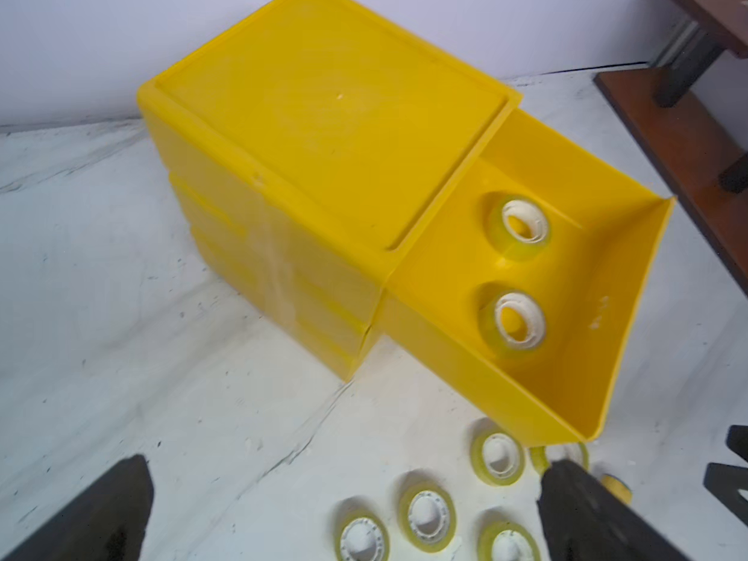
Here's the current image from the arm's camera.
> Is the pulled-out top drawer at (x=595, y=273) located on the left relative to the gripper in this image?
No
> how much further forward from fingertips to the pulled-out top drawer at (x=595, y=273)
213 millimeters
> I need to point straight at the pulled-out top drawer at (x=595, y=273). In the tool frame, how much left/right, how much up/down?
190 millimeters to the right, 68 millimeters down
